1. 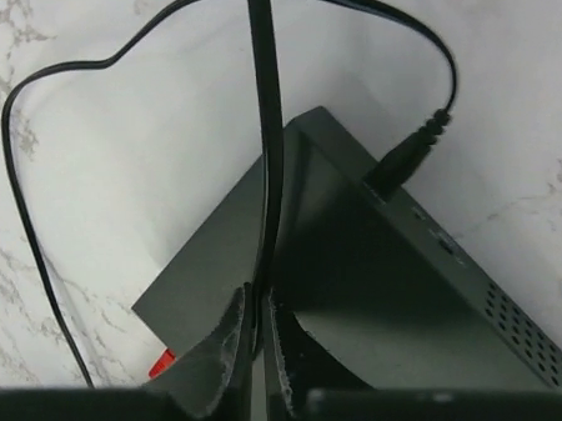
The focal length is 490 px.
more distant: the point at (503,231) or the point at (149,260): the point at (149,260)
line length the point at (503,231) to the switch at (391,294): 3.8 cm
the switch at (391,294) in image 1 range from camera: 13.4 cm
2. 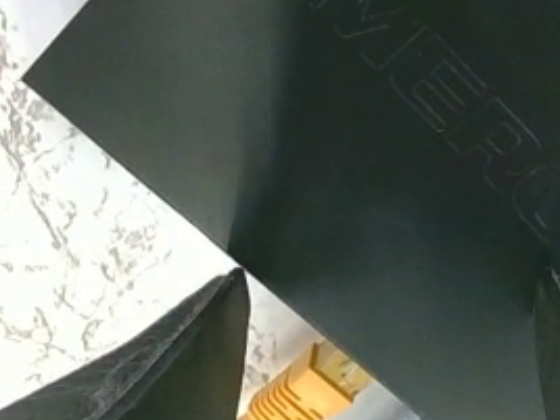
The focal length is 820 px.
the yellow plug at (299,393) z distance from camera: 17.5 cm
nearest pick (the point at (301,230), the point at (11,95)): the point at (301,230)
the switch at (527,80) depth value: 12.9 cm
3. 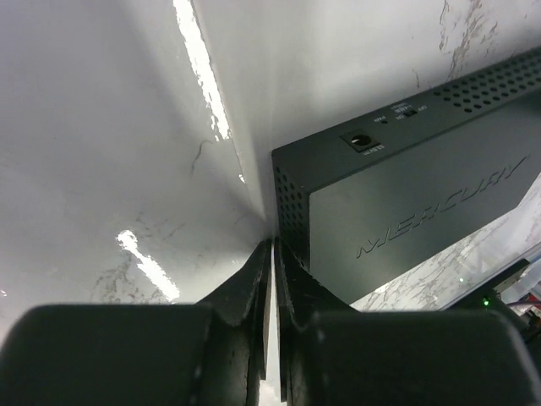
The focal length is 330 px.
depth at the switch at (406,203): 13.5 cm
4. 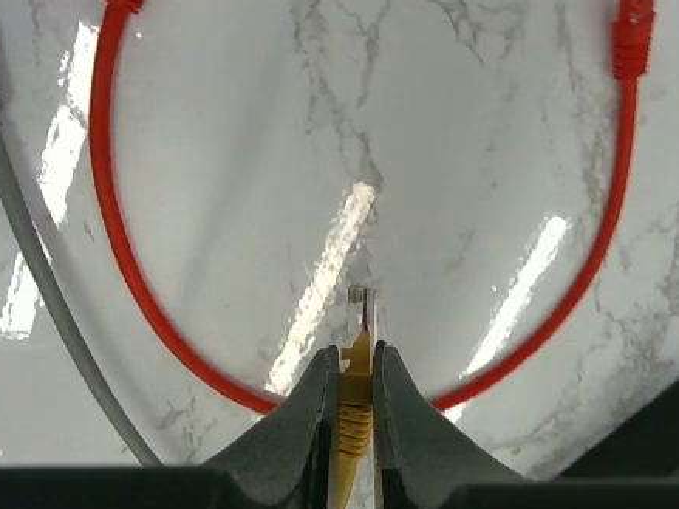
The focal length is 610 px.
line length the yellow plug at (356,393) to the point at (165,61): 12.1 cm
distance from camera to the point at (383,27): 20.3 cm
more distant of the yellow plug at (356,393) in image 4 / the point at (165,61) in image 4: the point at (165,61) in image 4
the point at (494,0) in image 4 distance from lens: 20.8 cm
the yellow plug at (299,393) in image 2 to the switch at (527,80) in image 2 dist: 8.4 cm
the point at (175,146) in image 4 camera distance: 20.2 cm
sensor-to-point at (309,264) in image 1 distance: 14.1 cm
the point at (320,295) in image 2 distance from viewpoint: 15.4 cm
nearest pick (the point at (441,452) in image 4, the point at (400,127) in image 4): the point at (441,452) in image 4
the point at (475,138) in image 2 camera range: 13.5 cm
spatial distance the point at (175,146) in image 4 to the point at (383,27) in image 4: 7.9 cm
